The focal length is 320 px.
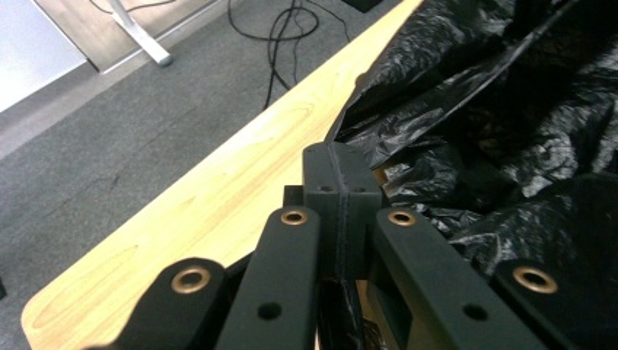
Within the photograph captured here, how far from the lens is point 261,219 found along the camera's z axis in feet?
1.33

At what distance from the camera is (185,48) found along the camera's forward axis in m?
1.51

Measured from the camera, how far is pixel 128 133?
129.5 cm

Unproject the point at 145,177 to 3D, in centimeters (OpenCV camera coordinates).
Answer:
(-61.9, 0.8, 119.1)

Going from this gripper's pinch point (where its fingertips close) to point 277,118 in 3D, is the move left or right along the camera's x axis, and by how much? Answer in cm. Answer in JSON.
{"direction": "left", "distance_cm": 5.2}

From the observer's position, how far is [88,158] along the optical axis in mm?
1253

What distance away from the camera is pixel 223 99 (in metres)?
1.34

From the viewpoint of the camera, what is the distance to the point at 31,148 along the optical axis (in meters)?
1.30

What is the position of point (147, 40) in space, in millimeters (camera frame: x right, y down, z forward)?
(-772, -647, 1507)

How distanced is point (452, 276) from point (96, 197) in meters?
1.37

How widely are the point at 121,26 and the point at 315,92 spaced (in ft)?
5.31

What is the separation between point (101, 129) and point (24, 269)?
579 millimetres

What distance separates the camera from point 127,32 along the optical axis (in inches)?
61.68

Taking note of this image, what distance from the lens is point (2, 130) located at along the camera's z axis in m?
1.34

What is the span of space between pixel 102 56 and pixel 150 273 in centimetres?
156.8

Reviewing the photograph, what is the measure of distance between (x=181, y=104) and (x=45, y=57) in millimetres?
687

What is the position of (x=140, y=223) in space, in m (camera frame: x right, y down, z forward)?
(-0.223, 0.065, 0.417)

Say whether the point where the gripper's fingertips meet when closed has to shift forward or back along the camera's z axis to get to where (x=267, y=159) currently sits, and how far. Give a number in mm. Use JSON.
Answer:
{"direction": "forward", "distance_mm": 339}

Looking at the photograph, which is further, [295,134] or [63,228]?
[63,228]

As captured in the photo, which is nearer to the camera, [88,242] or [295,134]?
[295,134]

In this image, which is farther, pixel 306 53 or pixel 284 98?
pixel 306 53

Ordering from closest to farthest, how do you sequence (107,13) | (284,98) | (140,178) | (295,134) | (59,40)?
(295,134), (284,98), (140,178), (59,40), (107,13)

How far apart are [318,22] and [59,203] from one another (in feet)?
4.39

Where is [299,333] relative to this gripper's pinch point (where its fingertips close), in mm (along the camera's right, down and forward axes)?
(-6, 29, -60)

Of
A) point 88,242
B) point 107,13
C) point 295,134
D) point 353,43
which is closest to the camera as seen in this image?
point 295,134

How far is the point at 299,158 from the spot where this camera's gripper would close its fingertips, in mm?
338

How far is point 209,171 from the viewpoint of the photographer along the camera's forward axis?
44.6cm
